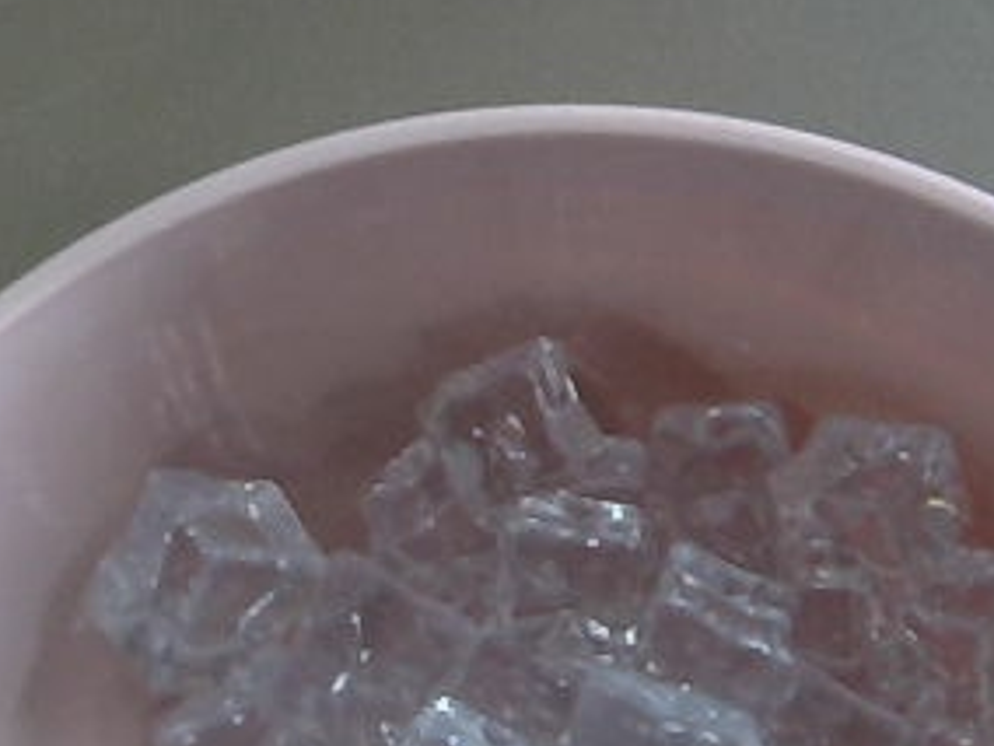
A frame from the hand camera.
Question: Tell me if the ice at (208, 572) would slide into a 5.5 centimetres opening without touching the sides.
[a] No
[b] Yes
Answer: b

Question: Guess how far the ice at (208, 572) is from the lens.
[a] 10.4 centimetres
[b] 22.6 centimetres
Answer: b

